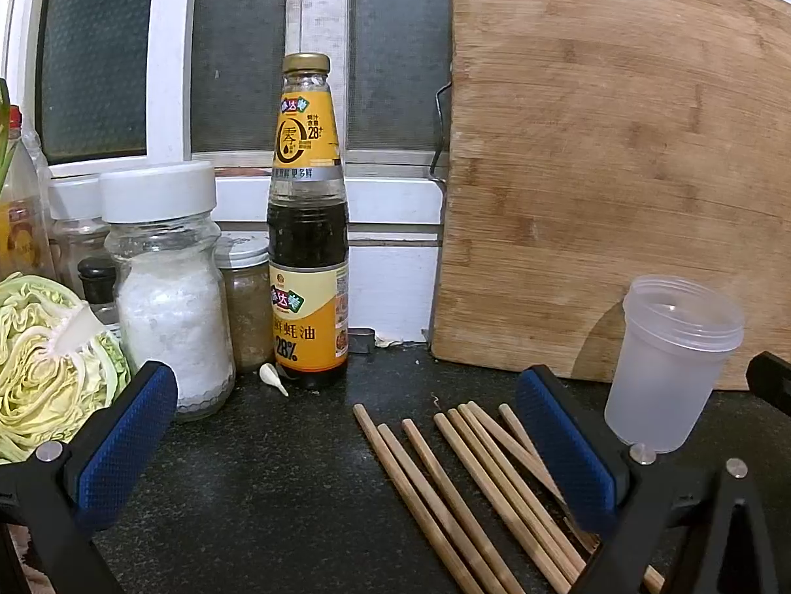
quick one: does the halved cabbage near x=19, y=375 move right or left to get to the dark sauce bottle near x=308, y=231?
Right

Toward which side of the frame must the halved cabbage near x=19, y=375 be moved to get to the garlic clove near x=274, y=379? Say left or right.
Right

Compared with 100mm, is the dark sauce bottle near x=308, y=231 narrower?
Yes

Is the garlic clove near x=274, y=379 farther from or closer to the camera than the halved cabbage near x=19, y=375? State which.
Farther

To land on the dark sauce bottle near x=308, y=231, should the garlic clove near x=274, y=379 move up or down on screen?
Up

Which vertical direction in the frame gets the halved cabbage near x=19, y=375 over to the dark sauce bottle near x=308, y=231?
Up

Imagine the robot picked up the halved cabbage near x=19, y=375 and placed it at the dark sauce bottle near x=308, y=231. Would it have moved the object closer to the camera or farther from the camera?
Farther

